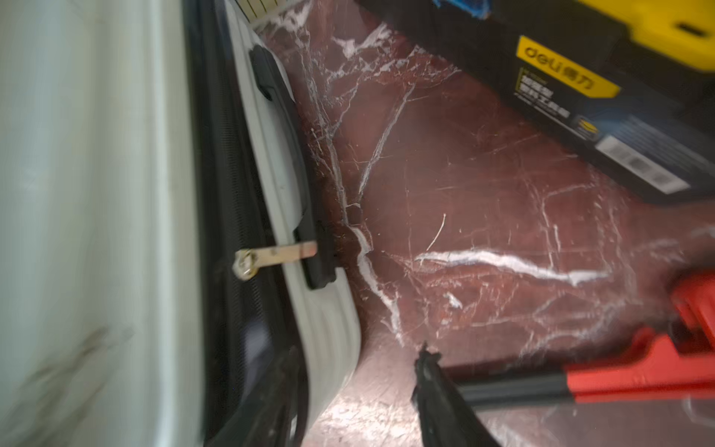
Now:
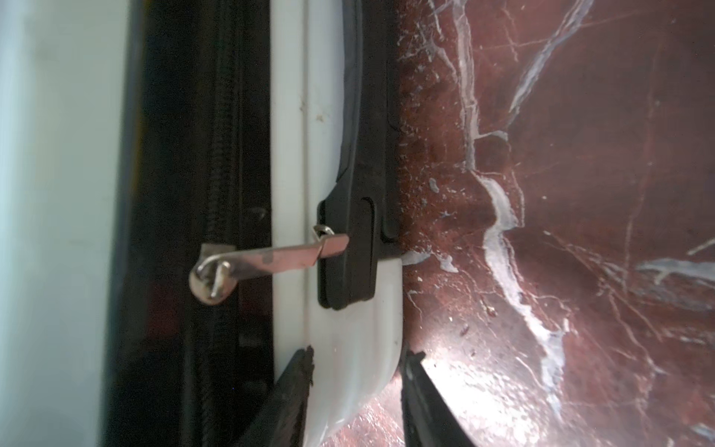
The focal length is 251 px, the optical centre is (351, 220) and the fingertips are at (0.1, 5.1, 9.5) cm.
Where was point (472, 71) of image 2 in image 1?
[339, 172]
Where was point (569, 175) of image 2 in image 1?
[386, 222]
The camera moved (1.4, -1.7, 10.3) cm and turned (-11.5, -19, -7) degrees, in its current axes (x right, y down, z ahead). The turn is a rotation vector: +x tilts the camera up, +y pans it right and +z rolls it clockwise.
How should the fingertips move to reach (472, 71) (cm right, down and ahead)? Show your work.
Same point in image 1: (339, 172)
Lens distortion: small
Corrected for the turn = (339, 172) rotated by (11.5, 19, 7) degrees = (436, 117)
Disparity in y = 117 - 71 = 46 px
Pixels from centre = 117 - 220 = -103 px
Depth = (focal length × move down - pixels from centre × move ahead) / disparity = (251 × (-1.7) - (-103) × 10.3) / 46 = (-426.7 - (-1060.9)) / 46 = 634.2 / 46 = 13.8 cm
Right of the camera ≈ 6.7 cm
Down from the camera ≈ -7.7 cm
Offset = (right, down, depth) - fingertips = (6.7, -7.7, 13.8) - (0.1, 5.1, 9.5) = (6.6, -12.8, 4.3) cm
Between the fingers? no
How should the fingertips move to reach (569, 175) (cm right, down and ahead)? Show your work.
Same point in image 1: (386, 222)
Lens distortion: small
Corrected for the turn = (386, 222) rotated by (11.5, 19, 7) degrees = (483, 178)
Disparity in x = 483 - 569 = -86 px
Pixels from centre = 483 - 351 = 132 px
Depth = (focal length × move right - pixels from centre × move ahead) / disparity = (251 × 1.4 - 132 × 10.3) / (-86) = (351.4 - 1359.6) / (-86) = -1008.2 / (-86) = 11.7 cm
Right of the camera = (x - centre x) × depth / focal length = (569 - 351) × 11.7 / 251 = 10.2 cm
Down from the camera = (y - centre y) × depth / focal length = (175 - 220) × 11.7 / 251 = -2.1 cm
Offset = (right, down, depth) - fingertips = (10.2, -2.1, 11.7) - (0.1, 5.1, 9.5) = (10.1, -7.2, 2.2) cm
Between the fingers? no
